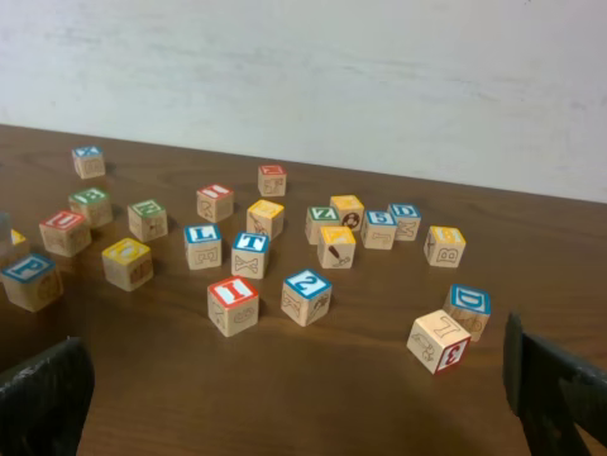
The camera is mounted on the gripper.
### how far past pixel (180, 395) is pixel (130, 283), depth-wise
I need it in metres. No need to be exact.
Approximately 0.07 metres

### What's the depth of pixel (72, 38) in this frame (metres)? No need to be exact.
Approximately 0.57 metres

### Which would the camera see as farther away: pixel (168, 283) or pixel (601, 56)?
Pixel (601, 56)

### How far are pixel (72, 38) and pixel (459, 33) from each other (metres)? No need to be exact.
Approximately 0.53 metres

